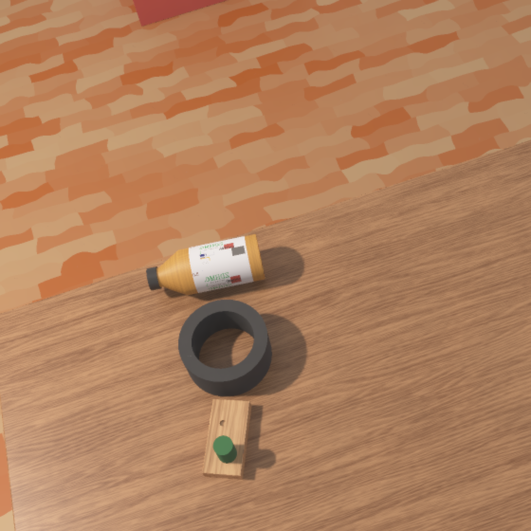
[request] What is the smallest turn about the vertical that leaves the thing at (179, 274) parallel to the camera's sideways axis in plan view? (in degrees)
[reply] 10
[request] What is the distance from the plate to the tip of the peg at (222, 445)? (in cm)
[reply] 3.2
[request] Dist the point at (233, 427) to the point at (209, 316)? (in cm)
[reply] 13.8
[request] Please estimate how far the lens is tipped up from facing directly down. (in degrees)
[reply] 32
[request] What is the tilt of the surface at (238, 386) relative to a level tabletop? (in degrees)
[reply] 90
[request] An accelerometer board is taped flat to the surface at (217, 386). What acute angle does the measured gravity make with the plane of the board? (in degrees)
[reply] 0
